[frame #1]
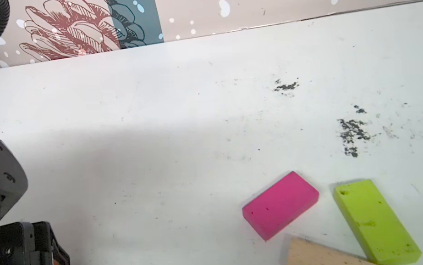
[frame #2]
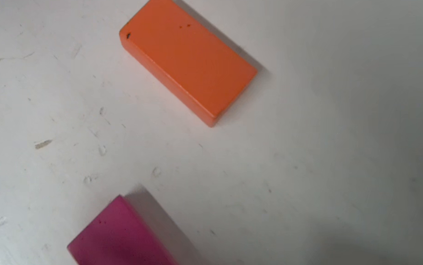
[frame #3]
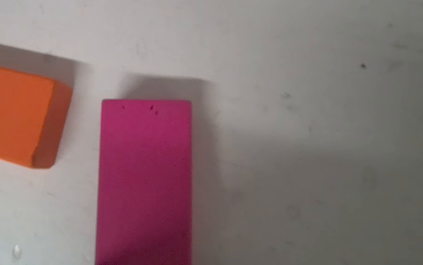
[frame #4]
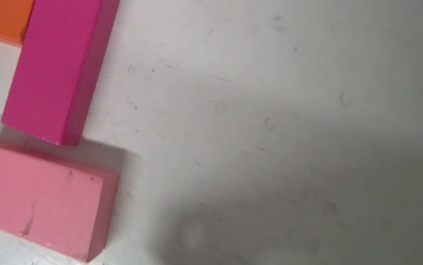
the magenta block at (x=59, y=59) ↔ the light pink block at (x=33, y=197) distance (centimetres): 4.8
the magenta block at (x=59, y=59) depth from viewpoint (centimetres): 10.4
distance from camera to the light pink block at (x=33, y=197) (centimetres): 10.3
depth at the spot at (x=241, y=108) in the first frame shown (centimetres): 39.7
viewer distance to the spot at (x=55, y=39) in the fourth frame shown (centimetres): 10.5
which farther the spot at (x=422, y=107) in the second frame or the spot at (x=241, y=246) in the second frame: spot at (x=422, y=107) in the second frame
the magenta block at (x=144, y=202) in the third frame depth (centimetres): 9.1
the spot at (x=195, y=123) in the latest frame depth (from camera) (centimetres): 11.7
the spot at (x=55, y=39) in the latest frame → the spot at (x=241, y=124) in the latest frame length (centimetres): 7.5
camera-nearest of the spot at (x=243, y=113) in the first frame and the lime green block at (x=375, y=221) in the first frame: lime green block at (x=375, y=221) in the first frame
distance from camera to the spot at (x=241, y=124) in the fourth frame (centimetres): 11.6
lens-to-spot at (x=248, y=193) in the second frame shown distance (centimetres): 14.5
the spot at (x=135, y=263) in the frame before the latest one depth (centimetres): 8.9
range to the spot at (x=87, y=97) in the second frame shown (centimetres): 14.3
